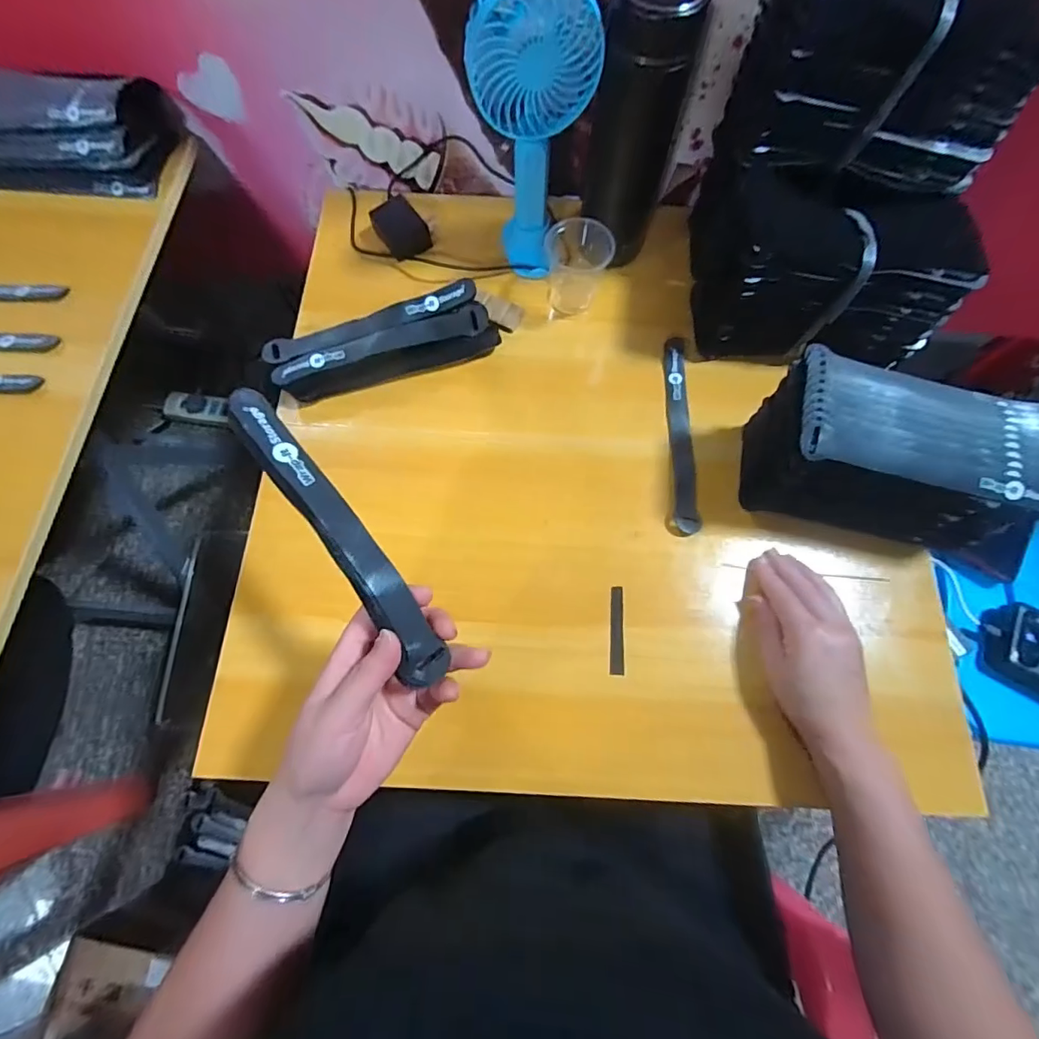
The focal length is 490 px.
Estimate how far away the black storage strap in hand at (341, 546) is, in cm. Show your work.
Edges: (242, 388), (435, 682)
Actual size ≈ 20.1 cm
Apparent size = √((435 - 242)² + (682 - 388)²) = 352 px
Distance = focal length × actual size / apparent size = 490 × 20.1 / 352 = 28.0 cm
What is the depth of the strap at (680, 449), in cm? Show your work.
Edges: (677, 337), (686, 536)
Actual size ≈ 18.4 cm
Apparent size = √((686 - 677)² + (536 - 337)²) = 199 px
Distance = focal length × actual size / apparent size = 490 × 18.4 / 199 = 45.3 cm
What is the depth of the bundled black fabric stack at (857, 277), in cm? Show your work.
Edges: (690, 258), (989, 271)
Actual size ≈ 27.9 cm
Apparent size = √((989 - 690)² + (271 - 258)²) = 299 px
Distance = focal length × actual size / apparent size = 490 × 27.9 / 299 = 45.7 cm
